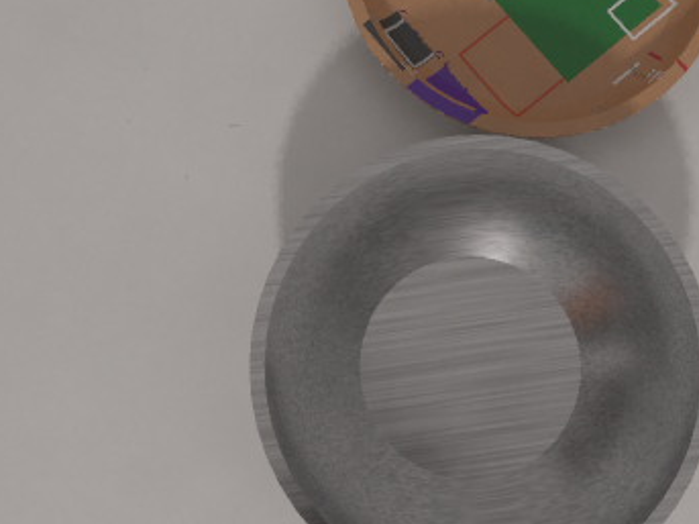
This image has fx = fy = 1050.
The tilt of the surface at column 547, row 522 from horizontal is 49 deg.
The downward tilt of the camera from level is 83 deg.
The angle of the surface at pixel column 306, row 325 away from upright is 39 deg.
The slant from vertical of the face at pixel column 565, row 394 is 89 deg.
